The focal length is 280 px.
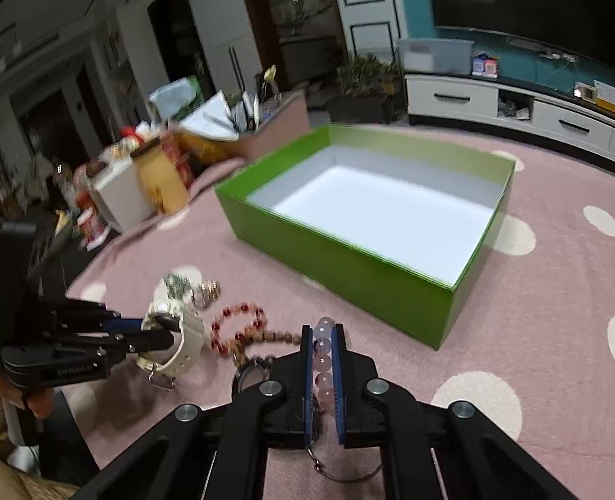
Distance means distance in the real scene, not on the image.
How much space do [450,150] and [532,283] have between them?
0.572 feet

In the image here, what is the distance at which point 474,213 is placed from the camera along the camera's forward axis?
282 millimetres

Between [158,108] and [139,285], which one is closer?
[139,285]

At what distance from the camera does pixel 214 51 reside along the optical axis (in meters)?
2.351

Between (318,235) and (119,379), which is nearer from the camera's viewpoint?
(318,235)

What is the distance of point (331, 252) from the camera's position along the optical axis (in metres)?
0.204

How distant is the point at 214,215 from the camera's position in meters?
0.413

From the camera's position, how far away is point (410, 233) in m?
0.283

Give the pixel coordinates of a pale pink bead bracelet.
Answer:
(323, 358)

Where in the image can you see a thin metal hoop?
(346, 473)

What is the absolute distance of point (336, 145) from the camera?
0.406 metres

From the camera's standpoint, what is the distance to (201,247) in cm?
35.9

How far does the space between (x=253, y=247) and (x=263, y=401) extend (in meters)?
0.270

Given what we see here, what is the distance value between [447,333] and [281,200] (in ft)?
0.921

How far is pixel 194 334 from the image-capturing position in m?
0.184

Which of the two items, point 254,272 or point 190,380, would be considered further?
point 254,272

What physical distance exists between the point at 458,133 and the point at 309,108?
157.6 centimetres

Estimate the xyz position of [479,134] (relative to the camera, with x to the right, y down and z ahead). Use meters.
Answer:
(1.102, -0.768, 1.441)

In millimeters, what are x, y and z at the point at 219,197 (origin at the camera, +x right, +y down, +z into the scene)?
(-103, -61, 308)
